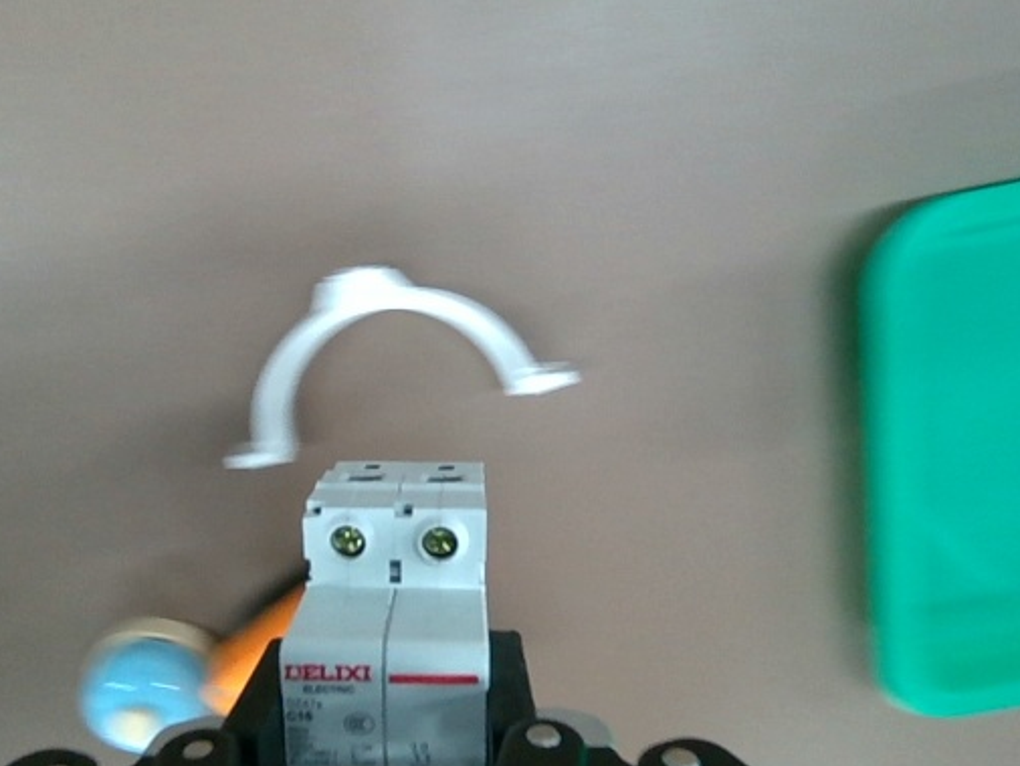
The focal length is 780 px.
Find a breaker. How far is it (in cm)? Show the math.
Position in the image: (386, 639)
Edge pixels: (281, 666), (487, 661)
Size in the image = √((487 − 281)² + (666 − 661)²) = 206 px
Physical size ≈ 3.6 cm
Depth = focal length × physical size / size in the image = 780 × 3.6 / 206 = 13.6 cm
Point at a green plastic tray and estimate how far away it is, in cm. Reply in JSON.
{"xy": [974, 279], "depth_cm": 35.2}
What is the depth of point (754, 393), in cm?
36.7
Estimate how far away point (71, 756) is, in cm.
11.1
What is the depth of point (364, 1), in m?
0.311
